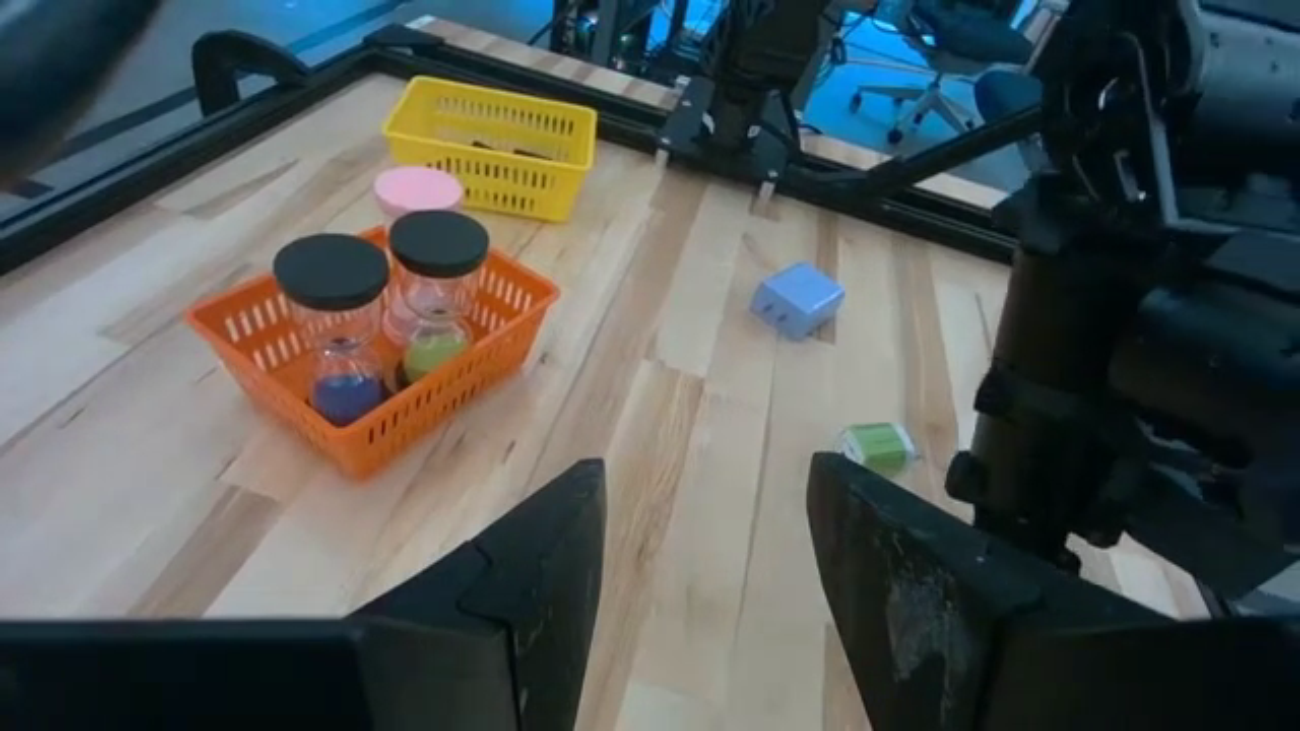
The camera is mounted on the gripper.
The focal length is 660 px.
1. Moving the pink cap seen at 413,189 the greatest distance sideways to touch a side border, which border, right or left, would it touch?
right
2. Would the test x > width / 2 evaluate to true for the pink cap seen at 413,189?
no
